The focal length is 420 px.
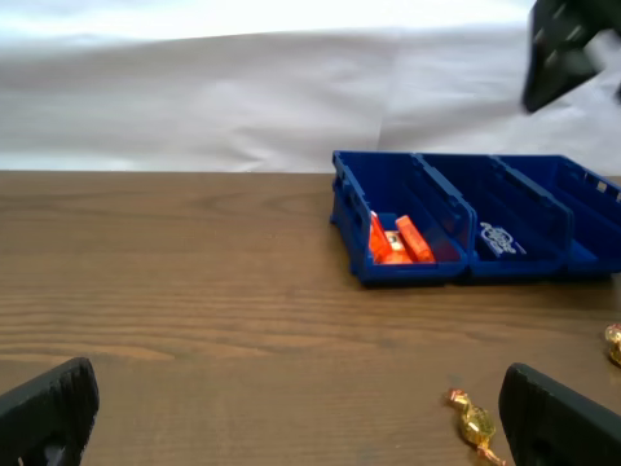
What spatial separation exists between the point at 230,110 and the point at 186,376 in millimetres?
383

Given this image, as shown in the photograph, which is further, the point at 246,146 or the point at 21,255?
the point at 246,146

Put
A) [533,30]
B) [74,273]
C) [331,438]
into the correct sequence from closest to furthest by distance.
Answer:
[331,438] < [533,30] < [74,273]

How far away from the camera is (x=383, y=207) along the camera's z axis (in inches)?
21.04

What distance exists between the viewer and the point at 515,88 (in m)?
0.612

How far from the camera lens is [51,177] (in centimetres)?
55.8

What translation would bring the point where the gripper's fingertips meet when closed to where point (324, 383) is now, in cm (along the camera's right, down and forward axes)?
(1.4, 7.5, 21.2)

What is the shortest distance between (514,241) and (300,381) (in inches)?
11.28

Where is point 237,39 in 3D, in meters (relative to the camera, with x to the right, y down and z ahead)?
(-0.093, -0.244, 0.525)

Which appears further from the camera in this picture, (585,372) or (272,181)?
(272,181)

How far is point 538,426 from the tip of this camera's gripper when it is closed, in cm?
5.0

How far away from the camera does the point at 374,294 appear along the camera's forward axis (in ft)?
1.322

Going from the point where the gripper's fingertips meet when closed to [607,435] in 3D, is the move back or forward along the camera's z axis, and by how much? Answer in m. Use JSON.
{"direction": "back", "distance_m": 0.030}

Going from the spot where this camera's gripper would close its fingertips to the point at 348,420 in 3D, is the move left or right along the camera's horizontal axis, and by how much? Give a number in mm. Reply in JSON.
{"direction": "right", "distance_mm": 30}

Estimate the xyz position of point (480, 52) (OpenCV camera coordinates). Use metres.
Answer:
(0.229, -0.244, 0.575)

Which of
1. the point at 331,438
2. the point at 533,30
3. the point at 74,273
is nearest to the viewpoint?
the point at 331,438

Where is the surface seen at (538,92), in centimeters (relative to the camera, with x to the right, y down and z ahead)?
(17.2, -10.6, 32.4)

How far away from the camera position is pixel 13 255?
0.403 metres

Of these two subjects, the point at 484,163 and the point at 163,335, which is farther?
the point at 484,163

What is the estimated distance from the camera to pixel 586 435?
0.069 meters

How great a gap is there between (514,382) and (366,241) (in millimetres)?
297

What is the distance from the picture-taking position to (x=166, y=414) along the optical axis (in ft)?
0.897

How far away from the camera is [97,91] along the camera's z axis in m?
0.535

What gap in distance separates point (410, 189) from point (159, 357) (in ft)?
1.078

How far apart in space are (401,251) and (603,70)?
1.495ft

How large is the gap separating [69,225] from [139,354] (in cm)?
22.6

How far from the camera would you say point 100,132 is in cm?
56.2
